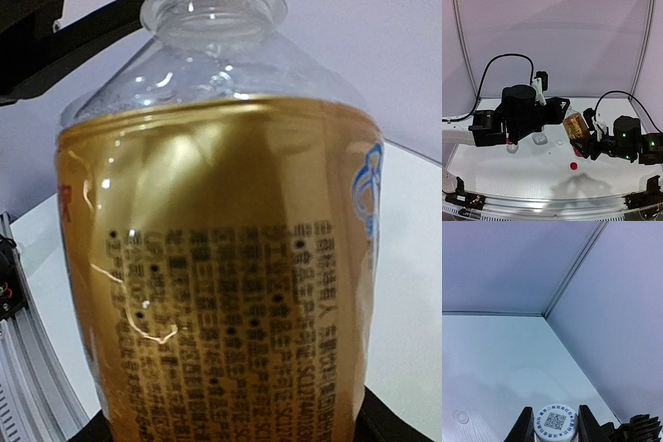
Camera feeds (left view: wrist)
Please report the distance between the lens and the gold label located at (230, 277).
50 mm
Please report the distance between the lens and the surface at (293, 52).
675 mm
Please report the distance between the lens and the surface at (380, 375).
289 mm
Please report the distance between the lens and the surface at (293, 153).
51 mm
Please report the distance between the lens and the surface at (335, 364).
53 mm
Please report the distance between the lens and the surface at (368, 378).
292 mm
